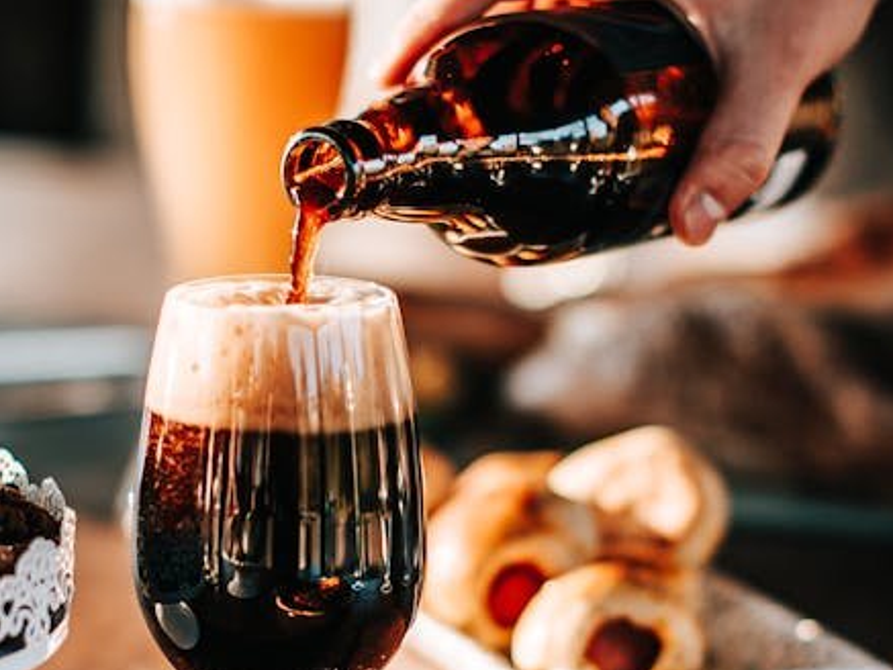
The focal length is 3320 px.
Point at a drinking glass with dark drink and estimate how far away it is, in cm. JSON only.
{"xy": [278, 566], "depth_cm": 81.7}
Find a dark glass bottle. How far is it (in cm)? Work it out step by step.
Position in the image: (546, 135)
Endpoints: (283, 168), (834, 97)
Apparent size = sqrt((834 - 283)^2 + (168 - 97)^2) = 556 px
Real size ≈ 15.6 cm
Distance from the camera = focal length * real size / apparent size = 3320 * 15.6 / 556 = 93.2 cm
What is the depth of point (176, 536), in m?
0.827
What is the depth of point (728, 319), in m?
1.286
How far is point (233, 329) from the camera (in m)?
0.816
